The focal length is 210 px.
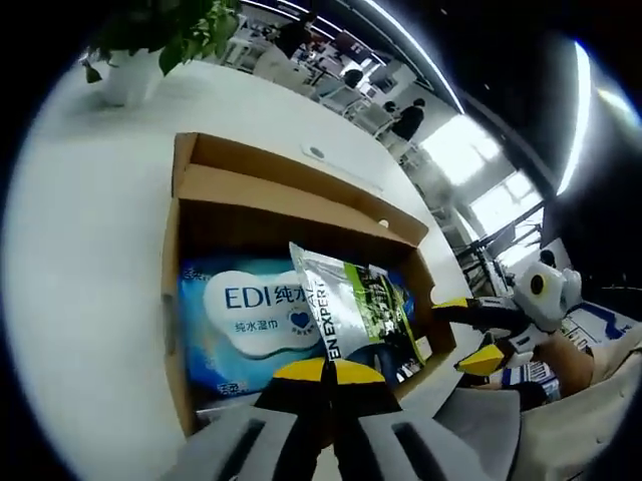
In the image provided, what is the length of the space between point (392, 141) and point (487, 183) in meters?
2.359

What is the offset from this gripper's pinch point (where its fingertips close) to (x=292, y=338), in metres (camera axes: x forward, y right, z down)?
(0.029, -0.027, 0.009)

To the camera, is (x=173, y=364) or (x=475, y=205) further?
(x=475, y=205)

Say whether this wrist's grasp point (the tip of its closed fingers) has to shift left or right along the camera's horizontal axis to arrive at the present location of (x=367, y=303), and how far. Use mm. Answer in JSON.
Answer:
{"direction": "right", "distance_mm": 33}

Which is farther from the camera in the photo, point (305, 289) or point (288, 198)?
point (288, 198)

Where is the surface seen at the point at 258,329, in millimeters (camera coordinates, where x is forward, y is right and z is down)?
(144, -54, 50)

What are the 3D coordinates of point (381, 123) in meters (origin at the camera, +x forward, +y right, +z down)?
(2.658, 0.772, -2.098)

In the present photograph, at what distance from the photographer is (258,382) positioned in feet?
0.423

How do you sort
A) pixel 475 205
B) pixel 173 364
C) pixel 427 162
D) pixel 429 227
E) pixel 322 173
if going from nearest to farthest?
pixel 173 364
pixel 322 173
pixel 429 227
pixel 475 205
pixel 427 162

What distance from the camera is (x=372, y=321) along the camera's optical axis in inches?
6.50

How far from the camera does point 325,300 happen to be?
0.459ft

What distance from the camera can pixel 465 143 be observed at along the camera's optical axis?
3.578m

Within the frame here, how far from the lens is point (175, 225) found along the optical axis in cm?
9.4

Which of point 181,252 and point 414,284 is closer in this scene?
point 181,252

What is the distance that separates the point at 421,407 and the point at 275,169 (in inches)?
16.73

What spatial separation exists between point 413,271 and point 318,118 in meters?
0.667

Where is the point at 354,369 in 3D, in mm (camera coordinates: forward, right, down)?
(94, 12, 53)

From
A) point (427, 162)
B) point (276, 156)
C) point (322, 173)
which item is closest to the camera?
point (276, 156)

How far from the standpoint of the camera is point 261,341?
0.140m

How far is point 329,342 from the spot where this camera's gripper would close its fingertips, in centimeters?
0.3

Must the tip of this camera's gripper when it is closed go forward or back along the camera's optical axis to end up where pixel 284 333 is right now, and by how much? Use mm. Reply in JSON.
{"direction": "forward", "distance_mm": 28}

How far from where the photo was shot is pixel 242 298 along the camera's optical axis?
152mm

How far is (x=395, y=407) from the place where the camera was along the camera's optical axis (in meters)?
0.062

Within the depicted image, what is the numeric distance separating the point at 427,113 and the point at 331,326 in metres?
6.026

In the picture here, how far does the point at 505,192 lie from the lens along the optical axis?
3.097 meters

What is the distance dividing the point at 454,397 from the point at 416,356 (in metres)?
0.299

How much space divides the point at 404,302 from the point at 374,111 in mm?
3208
